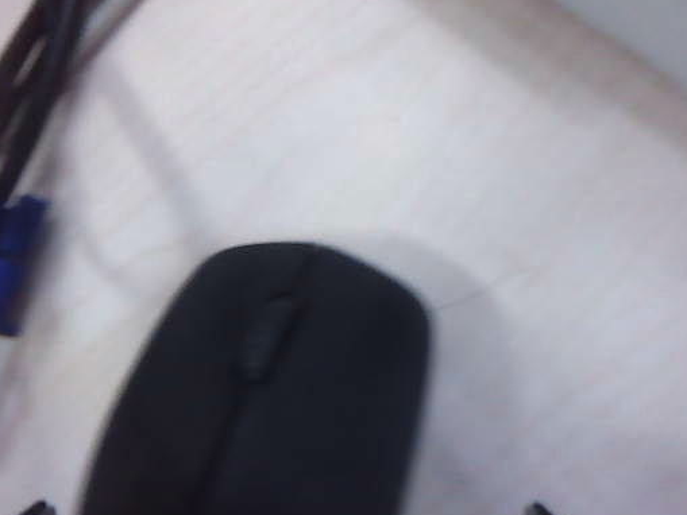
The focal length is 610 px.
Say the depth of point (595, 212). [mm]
133 millimeters
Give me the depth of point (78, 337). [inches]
6.2 inches
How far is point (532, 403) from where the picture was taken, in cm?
12.5 centimeters
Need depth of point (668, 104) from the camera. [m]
0.136 meters
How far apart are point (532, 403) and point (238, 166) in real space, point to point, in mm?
92 millimeters
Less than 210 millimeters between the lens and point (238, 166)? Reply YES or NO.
YES
